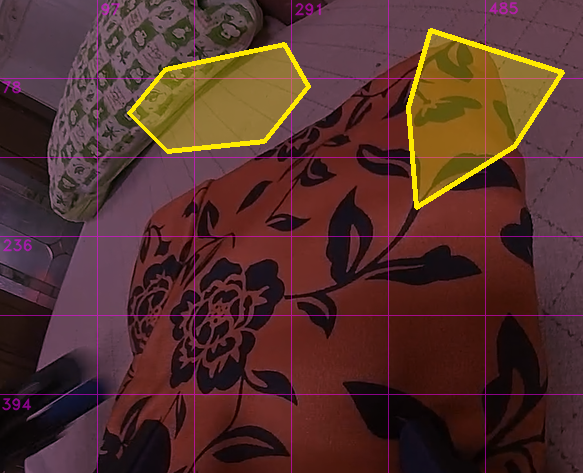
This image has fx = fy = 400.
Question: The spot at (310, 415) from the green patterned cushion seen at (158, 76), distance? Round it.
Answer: About 53 centimetres.

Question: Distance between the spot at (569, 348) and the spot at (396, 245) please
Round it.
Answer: About 8 centimetres.

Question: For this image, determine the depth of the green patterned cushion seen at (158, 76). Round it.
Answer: About 52 centimetres.

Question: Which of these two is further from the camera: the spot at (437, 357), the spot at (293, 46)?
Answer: The spot at (293, 46).

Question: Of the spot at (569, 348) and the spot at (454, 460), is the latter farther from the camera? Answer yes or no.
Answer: No.

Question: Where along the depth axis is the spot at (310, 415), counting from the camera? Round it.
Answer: About 11 centimetres.

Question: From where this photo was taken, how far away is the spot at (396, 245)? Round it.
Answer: About 13 centimetres.

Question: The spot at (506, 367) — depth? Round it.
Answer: About 9 centimetres.

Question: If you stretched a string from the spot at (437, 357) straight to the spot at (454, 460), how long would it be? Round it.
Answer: About 3 centimetres.

